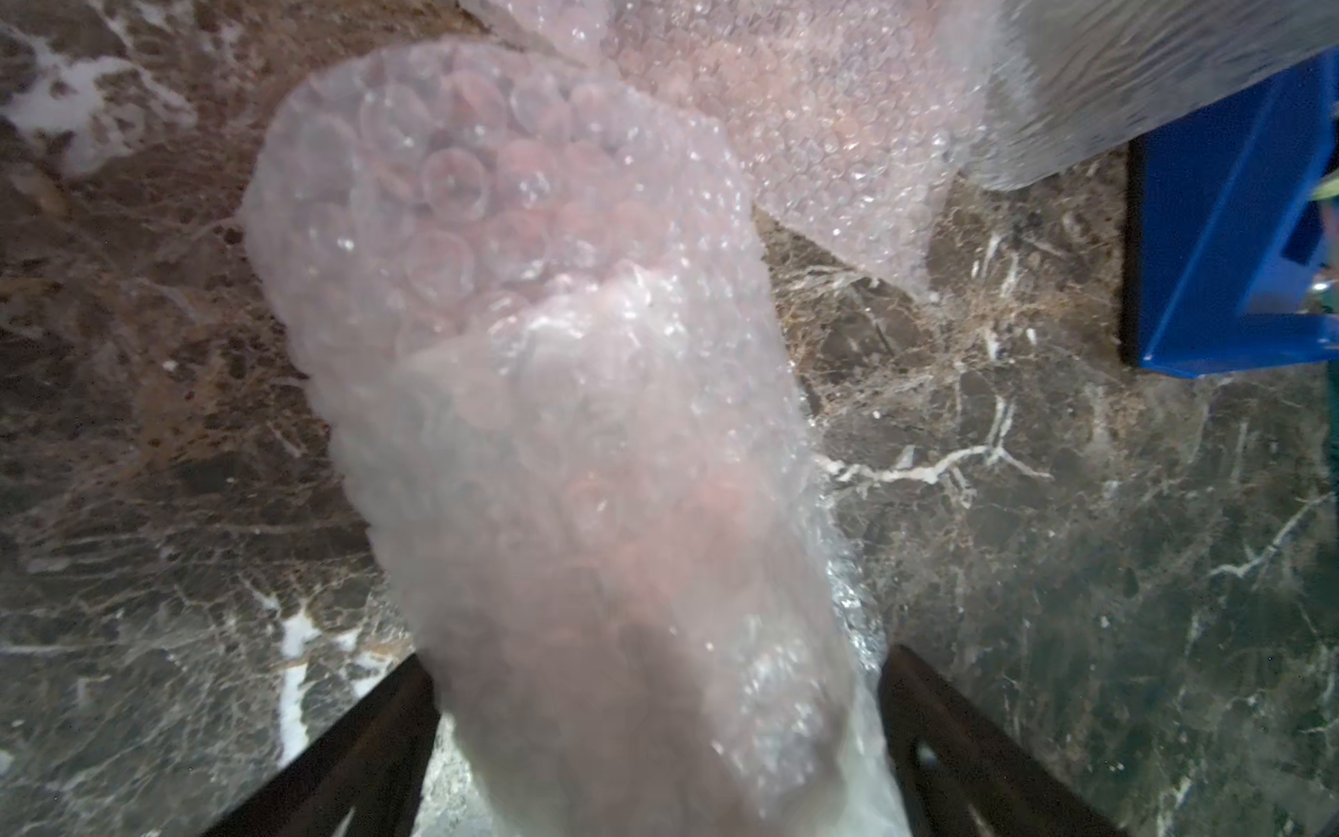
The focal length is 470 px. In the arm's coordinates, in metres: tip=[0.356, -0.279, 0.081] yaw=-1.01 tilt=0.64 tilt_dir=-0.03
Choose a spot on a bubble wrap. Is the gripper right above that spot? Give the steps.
Bubble wrap: pixel (844, 94)
Spot straight below the gripper: (584, 581)
Gap right in the picture ≈ 0.102 m
Gap up in the picture ≈ 0.172 m
Picture right, in the arm's axes = (cos(yaw), sin(yaw)) = (cos(-1.01), sin(-1.01)) = (0.532, -0.847)
Picture up, in the arm's axes = (-sin(yaw), cos(yaw)) = (0.847, 0.532)
Move = gap right × picture right + gap up × picture up = 0.102 × (0.532, -0.847) + 0.172 × (0.847, 0.532) = (0.200, 0.005) m
Goal = tip + move = (0.356, -0.279) + (0.200, 0.005) = (0.556, -0.274) m
Distance to move = √(0.200² + 0.005²) = 0.200 m
Lined up (within 0.02 m)? 0.200 ≥ 0.02, so no
